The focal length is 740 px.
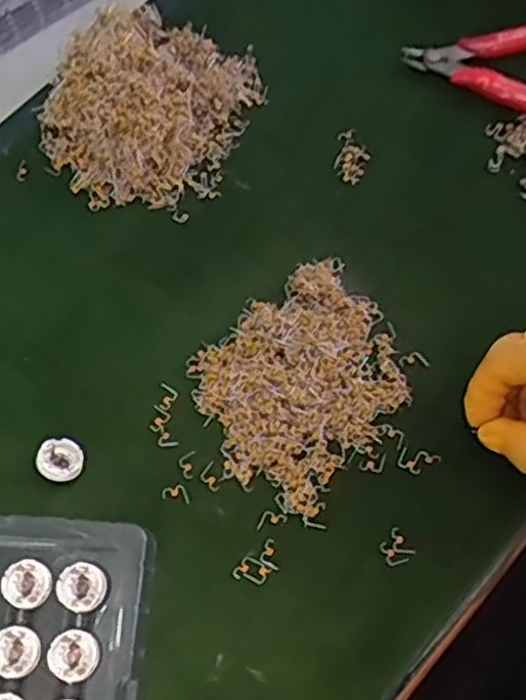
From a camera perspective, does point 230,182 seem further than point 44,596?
Yes

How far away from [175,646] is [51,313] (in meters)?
0.196

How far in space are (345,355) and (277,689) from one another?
6.79 inches

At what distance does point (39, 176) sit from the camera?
45.6cm

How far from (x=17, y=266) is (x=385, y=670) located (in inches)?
11.61

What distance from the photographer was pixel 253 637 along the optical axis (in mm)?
344

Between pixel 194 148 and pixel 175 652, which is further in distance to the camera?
pixel 194 148

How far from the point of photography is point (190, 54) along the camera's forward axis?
471 mm

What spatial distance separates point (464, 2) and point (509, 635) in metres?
0.490

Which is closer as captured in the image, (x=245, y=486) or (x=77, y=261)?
(x=245, y=486)

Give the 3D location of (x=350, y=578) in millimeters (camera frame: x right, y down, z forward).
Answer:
(43, 112, 353)

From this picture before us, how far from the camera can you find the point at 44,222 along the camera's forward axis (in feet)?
1.452

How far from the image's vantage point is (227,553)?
36.1cm

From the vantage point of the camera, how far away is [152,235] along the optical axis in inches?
17.28

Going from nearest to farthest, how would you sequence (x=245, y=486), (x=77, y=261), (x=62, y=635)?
1. (x=62, y=635)
2. (x=245, y=486)
3. (x=77, y=261)

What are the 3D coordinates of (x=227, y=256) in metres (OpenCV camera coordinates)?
(-0.021, -0.053, 0.433)

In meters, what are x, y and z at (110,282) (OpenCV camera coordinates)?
(-0.088, -0.038, 0.429)

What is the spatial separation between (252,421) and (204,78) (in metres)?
0.218

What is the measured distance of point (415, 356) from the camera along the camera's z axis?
15.83 inches

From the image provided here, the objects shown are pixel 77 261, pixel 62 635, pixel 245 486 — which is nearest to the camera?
pixel 62 635

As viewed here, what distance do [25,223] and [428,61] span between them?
0.878 feet

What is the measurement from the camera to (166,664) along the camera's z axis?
339 mm

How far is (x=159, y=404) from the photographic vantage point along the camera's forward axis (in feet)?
1.296
